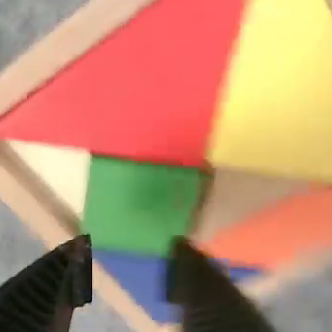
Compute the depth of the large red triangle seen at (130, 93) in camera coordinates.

13.3 cm

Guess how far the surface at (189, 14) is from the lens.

12.4 cm

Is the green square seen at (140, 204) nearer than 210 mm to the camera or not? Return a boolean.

true

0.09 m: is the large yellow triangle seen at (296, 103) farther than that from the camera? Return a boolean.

true

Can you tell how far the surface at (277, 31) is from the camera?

12.7 cm

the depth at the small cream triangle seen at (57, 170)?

14.9 cm

